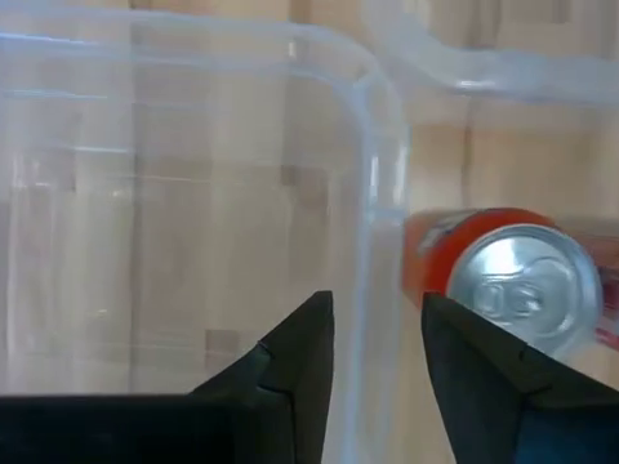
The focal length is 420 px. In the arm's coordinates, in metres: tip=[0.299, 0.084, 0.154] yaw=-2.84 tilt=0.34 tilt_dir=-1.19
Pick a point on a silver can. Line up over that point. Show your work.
Silver can: at (525, 277)
Spot straight below the gripper: (365, 264)
Offset right in the image ≈ 0.054 m
Offset up in the image ≈ 0.004 m
Image right, in the arm's axes = (cos(yaw), sin(yaw)) = (cos(-2.84), sin(-2.84)) = (-0.955, -0.297)
Image up, in the arm's axes = (-sin(yaw), cos(yaw)) = (0.297, -0.955)
Move = offset right × image right + offset up × image up = 0.054 × (-0.955, -0.297) + 0.004 × (0.297, -0.955) = (-0.050, -0.020) m
New position = tip + move = (0.299, 0.084) + (-0.050, -0.020) = (0.249, 0.064) m
Distance to move = √((-0.050)² + (-0.020)²) = 0.054 m
Already lined up (within 0.02 m)? 0.054 ≥ 0.02, so no
